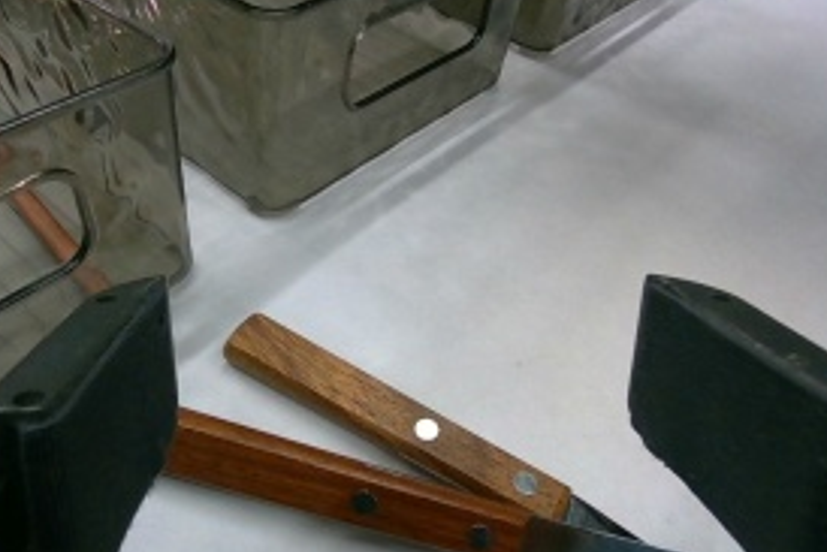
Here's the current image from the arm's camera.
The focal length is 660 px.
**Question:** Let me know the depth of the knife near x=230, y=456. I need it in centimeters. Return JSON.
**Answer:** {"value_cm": 16}

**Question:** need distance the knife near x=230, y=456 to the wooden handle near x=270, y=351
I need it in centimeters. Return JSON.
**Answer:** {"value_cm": 3}

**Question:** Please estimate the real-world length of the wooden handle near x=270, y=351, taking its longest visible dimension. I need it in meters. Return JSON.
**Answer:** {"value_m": 0.10}

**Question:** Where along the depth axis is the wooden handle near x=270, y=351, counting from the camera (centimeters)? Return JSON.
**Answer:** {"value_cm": 18}

